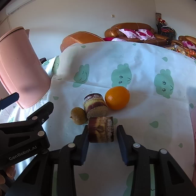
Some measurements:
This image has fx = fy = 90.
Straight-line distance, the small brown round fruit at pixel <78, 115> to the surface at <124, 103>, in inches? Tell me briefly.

About 2.8 inches.

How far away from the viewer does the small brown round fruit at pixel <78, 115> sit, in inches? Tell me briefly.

About 5.1 inches from the camera.

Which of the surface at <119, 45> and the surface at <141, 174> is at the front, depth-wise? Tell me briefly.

The surface at <141, 174> is in front.

